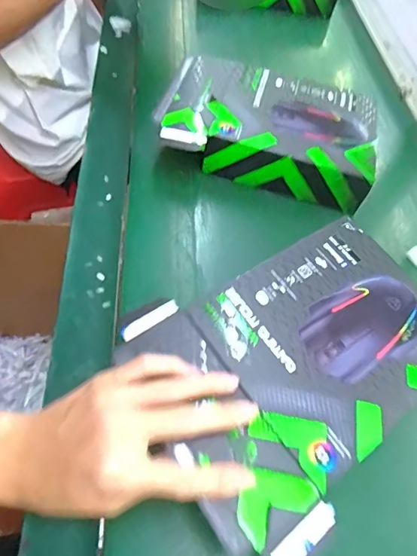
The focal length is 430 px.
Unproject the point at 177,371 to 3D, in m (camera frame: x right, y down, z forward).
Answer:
(-0.022, 0.065, 0.296)

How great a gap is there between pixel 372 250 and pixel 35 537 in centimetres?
33.7

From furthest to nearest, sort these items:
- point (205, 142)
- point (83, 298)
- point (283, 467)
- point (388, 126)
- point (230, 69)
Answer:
point (388, 126) → point (230, 69) → point (205, 142) → point (83, 298) → point (283, 467)

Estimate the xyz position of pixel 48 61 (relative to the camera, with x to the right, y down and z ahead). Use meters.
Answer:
(-0.239, -0.323, 0.641)

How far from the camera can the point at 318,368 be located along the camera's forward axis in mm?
316

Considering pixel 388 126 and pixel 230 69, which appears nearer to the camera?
pixel 230 69

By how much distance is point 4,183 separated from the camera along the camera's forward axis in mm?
844

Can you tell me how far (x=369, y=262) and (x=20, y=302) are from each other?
80.5 cm

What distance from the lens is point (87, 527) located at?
0.290 meters

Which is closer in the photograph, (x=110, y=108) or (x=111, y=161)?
(x=111, y=161)

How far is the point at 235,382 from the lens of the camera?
0.303m

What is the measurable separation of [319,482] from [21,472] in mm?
187

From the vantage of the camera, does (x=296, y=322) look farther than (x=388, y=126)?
No

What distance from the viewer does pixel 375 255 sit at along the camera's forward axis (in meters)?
0.377

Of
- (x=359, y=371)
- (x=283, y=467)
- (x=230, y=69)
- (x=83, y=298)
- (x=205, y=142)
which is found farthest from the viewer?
(x=230, y=69)

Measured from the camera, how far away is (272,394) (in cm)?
30.2

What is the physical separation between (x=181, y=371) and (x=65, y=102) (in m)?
0.589

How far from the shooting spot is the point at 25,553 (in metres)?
0.277

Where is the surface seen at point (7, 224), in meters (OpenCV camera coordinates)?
(-0.303, -0.081, 0.648)

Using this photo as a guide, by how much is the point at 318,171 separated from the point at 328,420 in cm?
27.0

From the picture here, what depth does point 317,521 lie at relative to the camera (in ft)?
0.869

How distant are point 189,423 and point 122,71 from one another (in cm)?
49.3

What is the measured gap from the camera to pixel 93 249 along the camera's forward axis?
0.416 meters
